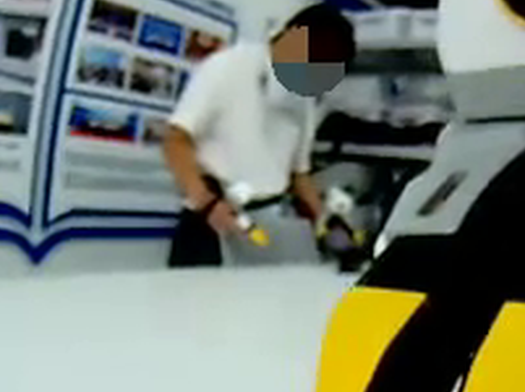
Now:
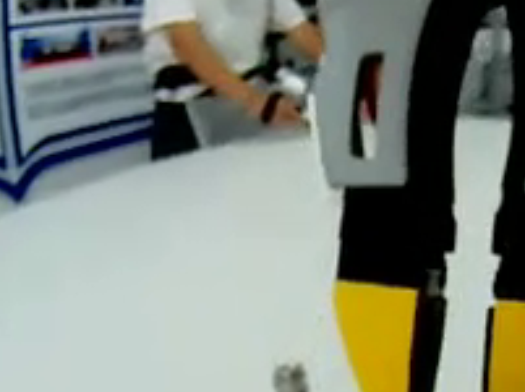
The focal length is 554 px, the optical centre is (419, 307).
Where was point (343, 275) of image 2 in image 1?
moved
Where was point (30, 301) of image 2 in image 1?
[36, 385]
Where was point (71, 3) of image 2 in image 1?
[127, 84]
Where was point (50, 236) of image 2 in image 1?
[65, 319]
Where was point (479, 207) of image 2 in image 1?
hidden
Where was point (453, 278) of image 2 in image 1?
out of view
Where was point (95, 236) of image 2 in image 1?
[109, 334]
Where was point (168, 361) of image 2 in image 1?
out of view
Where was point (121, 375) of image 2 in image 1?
out of view
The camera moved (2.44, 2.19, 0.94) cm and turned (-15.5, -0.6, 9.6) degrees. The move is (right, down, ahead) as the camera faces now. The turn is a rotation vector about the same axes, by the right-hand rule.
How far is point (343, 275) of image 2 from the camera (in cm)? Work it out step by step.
In image 1: it moved, so can't triangulate
Estimated depth ≈ 12.5 cm
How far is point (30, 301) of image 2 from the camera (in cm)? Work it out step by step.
In image 1: (36, 385)
Lens distortion: too large to triangulate
Estimated depth ≈ 46.0 cm
